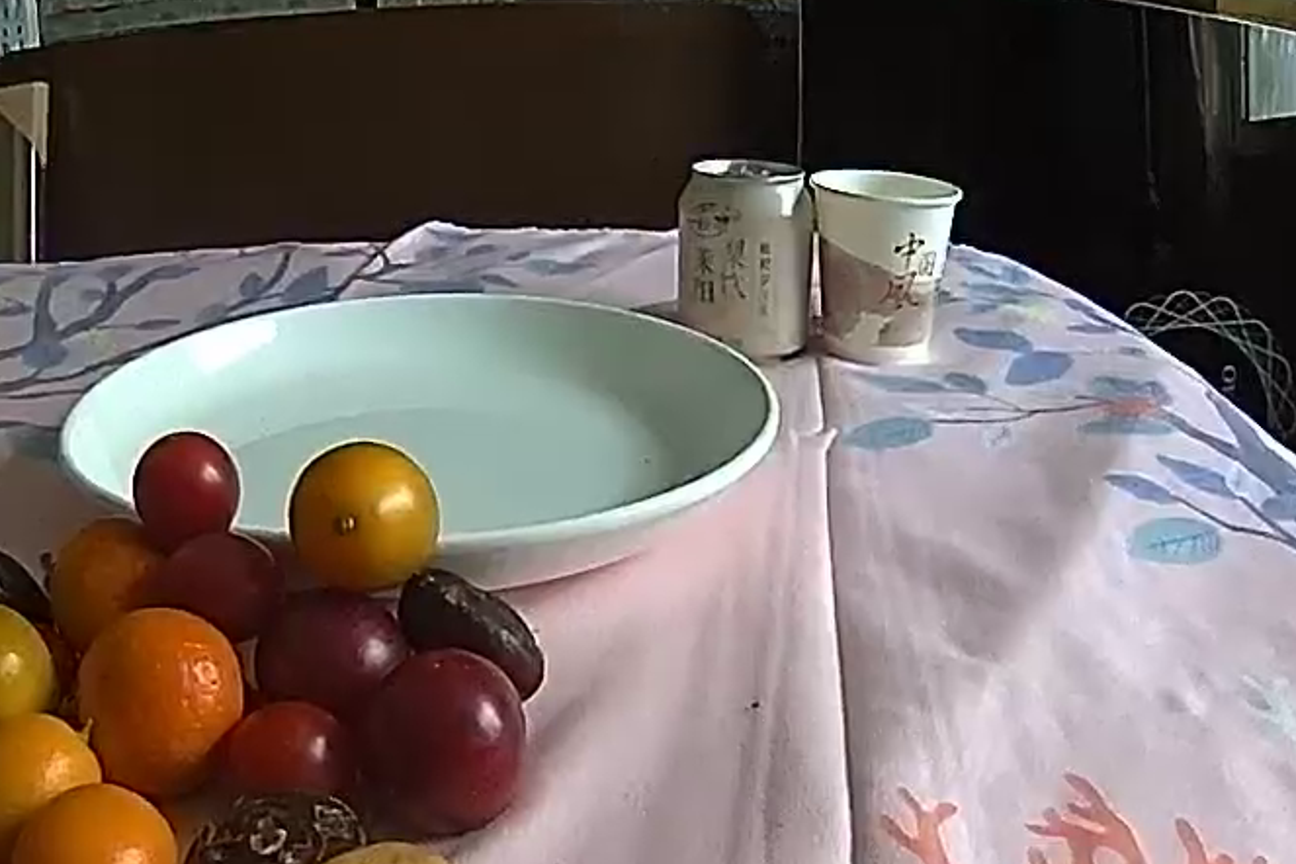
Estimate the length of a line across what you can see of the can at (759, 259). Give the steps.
True size: about 6.1 cm
Endpoints: (681, 259), (812, 259)
Size in pixels = 812 - 681 = 131 px
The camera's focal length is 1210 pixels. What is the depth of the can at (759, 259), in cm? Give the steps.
Depth = focal length * true size / size in pixels = 1210 * 6.1 / 131 = 56.3 cm
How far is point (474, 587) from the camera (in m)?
0.30
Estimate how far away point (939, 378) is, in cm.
52.1
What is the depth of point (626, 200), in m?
1.27
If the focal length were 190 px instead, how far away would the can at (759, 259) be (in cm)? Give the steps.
Depth = focal length * true size / size in pixels = 190 * 6.1 / 131 = 8.8 cm
